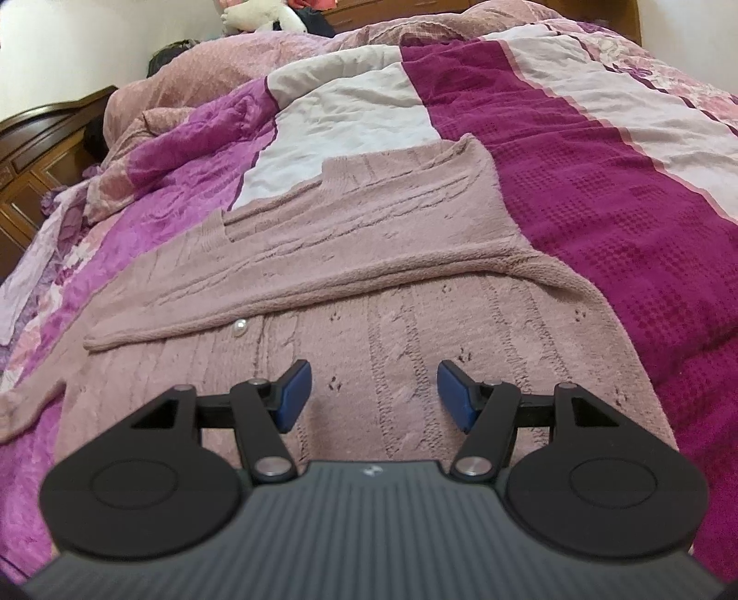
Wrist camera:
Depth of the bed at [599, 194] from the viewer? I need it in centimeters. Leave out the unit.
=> 23.2
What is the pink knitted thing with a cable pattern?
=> It is a knitted garment that looks like a sweater or cardigan.
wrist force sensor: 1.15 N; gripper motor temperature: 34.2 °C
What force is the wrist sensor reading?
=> The wrist force sensor reads 1.15 N.
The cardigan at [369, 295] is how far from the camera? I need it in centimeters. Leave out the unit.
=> 22.6
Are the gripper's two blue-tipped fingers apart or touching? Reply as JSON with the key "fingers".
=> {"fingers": "apart"}
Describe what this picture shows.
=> A gripper with two blue-tipped fingers is in front of a pink knitted garment, partly folded over, on a bed with a magenta, purple and white cover.
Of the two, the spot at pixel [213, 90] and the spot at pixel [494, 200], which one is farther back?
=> spot at pixel [213, 90]
